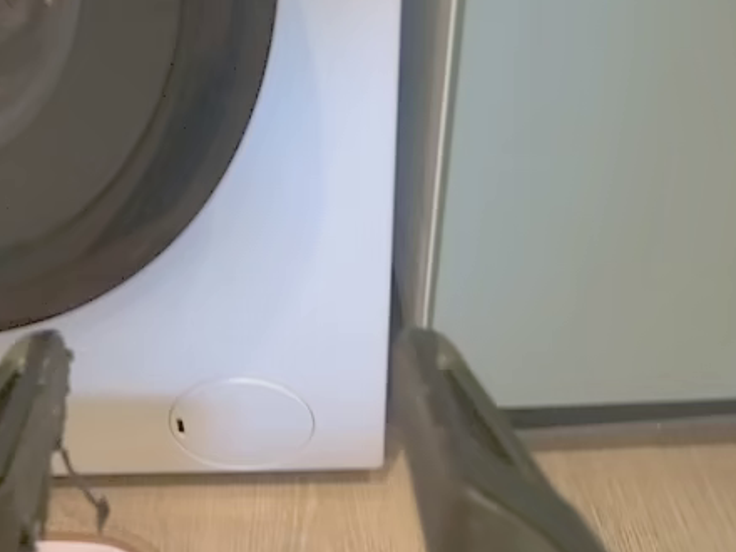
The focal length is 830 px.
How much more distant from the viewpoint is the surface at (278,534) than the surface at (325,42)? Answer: 23.6 cm
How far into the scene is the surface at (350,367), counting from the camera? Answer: 61.2 cm
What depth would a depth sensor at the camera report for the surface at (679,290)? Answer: 62.0 cm
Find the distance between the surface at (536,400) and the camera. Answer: 67.9 cm
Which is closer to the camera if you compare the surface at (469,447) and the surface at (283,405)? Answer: the surface at (469,447)
